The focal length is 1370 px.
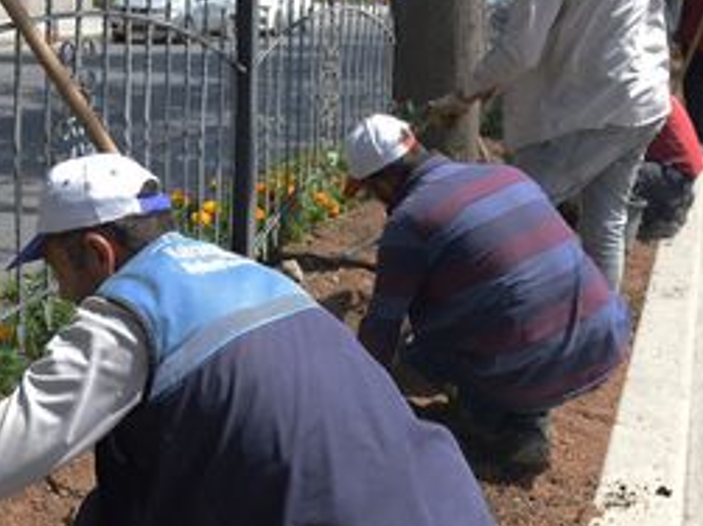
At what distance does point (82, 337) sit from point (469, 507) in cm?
80

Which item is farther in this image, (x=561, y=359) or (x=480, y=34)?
(x=480, y=34)

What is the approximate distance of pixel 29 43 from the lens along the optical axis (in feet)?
11.4

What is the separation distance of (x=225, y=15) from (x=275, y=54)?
50 centimetres

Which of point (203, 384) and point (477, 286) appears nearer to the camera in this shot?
point (203, 384)

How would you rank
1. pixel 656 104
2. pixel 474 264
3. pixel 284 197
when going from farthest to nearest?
pixel 284 197
pixel 656 104
pixel 474 264

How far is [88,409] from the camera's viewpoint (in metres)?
2.24

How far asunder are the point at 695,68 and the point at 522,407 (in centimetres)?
807

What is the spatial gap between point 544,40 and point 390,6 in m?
3.87

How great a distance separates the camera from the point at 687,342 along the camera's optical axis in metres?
6.23

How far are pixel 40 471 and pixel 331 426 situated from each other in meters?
0.50

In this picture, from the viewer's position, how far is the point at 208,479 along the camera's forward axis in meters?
2.29

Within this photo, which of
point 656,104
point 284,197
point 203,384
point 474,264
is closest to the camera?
point 203,384

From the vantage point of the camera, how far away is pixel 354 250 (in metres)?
6.78

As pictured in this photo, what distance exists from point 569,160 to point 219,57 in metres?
1.44

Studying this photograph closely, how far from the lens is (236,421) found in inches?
88.1

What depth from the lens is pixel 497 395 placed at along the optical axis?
4.12 metres

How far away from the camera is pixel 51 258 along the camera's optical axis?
8.04 feet

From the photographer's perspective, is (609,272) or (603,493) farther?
(609,272)

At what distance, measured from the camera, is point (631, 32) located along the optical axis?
5.34 meters

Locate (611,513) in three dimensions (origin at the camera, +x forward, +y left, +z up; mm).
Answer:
(4183, -793, -765)

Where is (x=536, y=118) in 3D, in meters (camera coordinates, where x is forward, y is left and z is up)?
(5.49, -0.73, 0.57)

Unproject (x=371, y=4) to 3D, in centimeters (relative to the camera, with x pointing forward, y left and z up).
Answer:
(843, -12, 158)
